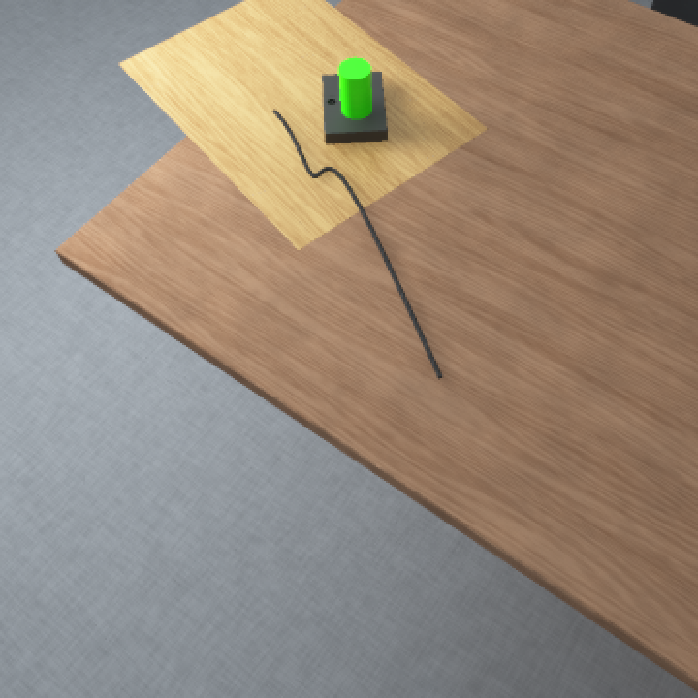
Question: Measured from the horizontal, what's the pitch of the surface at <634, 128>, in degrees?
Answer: Approx. 0 deg

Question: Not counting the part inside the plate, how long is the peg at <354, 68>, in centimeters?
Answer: Approx. 6.6 cm

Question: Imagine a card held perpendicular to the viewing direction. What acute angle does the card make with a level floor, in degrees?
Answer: Approx. 30 deg

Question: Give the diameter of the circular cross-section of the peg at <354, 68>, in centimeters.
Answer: Approx. 4.2 cm

